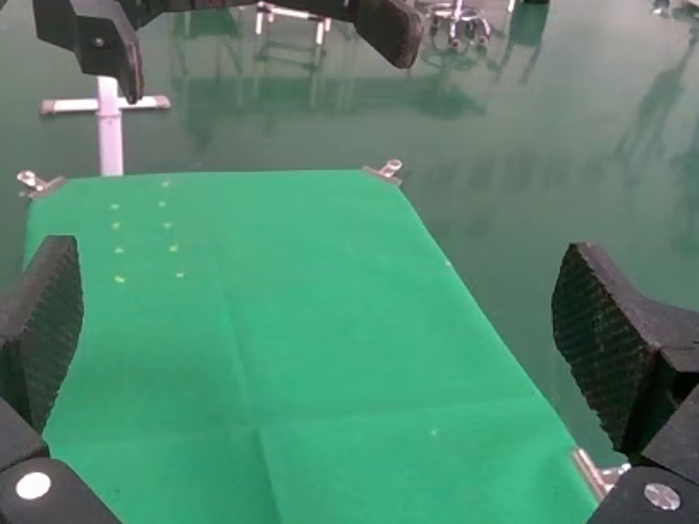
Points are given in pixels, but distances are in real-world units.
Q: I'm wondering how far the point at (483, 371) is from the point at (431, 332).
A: about 9.1 cm
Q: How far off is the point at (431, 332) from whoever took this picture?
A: about 102.5 cm
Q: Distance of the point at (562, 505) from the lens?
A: about 80.6 cm
